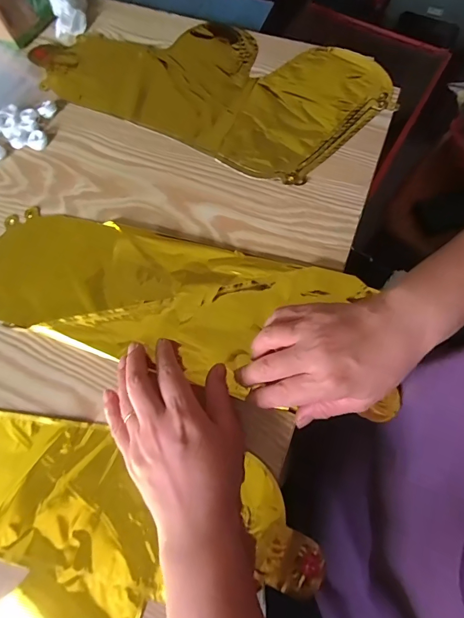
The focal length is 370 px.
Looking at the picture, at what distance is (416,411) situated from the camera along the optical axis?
300 mm

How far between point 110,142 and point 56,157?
0.215 feet

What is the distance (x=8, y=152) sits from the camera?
42.7 cm

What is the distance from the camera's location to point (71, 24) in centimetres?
46.5

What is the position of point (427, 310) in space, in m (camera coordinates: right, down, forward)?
(0.147, -0.001, 0.274)

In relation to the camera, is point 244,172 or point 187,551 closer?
point 187,551

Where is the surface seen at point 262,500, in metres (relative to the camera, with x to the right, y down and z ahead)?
(0.027, 0.160, 0.343)

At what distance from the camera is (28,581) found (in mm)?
313

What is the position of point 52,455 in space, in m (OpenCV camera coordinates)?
(-0.149, 0.118, 0.332)

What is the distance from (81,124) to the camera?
0.430 meters

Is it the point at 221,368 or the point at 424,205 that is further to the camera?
the point at 424,205

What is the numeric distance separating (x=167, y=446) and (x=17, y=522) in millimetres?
147

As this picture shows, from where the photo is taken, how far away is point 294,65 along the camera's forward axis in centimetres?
43.0

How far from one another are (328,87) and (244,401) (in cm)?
37.9

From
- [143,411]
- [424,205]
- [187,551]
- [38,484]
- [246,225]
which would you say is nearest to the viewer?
[187,551]

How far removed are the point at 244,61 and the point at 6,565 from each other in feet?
1.859

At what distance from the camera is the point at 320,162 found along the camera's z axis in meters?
0.390

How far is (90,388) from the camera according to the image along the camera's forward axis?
1.139 feet

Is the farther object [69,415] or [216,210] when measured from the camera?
[216,210]

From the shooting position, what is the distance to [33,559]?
0.316 m

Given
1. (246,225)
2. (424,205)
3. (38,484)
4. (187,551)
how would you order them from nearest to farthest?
(187,551), (38,484), (246,225), (424,205)

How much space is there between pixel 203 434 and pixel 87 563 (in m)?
0.140

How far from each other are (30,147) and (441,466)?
19.99 inches
